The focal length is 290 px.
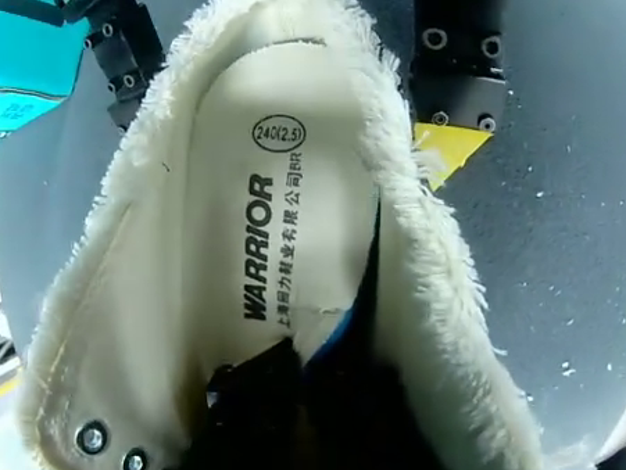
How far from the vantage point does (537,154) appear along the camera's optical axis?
8.6 cm

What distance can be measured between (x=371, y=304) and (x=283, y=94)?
67 mm

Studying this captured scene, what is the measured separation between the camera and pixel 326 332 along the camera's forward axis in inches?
3.39

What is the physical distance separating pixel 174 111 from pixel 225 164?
2.3 centimetres

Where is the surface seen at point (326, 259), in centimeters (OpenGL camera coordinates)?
(0.4, -0.7, -8.4)

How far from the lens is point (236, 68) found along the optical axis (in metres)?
0.08

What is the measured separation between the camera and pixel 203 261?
0.283 ft

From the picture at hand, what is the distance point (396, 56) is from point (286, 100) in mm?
49

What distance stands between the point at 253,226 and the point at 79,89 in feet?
0.55

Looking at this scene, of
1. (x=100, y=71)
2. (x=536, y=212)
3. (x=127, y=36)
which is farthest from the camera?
(x=100, y=71)

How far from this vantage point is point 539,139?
0.09 metres

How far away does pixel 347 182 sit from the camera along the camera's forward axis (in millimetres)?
79

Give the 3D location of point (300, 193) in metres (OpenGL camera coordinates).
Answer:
(-0.003, 0.012, -0.082)

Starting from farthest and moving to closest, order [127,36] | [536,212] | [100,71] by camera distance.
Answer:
[100,71], [536,212], [127,36]

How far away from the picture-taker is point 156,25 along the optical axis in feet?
0.36

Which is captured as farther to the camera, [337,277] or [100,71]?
[100,71]

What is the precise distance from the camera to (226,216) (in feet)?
0.28

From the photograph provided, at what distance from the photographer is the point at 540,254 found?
0.09 metres

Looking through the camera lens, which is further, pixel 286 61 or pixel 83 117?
pixel 83 117

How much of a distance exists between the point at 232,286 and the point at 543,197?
11.9cm

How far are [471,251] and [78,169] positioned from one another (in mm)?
212

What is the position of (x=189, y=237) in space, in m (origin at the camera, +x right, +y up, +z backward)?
(-0.038, -0.001, -0.084)

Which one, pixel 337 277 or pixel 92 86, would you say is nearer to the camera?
pixel 337 277
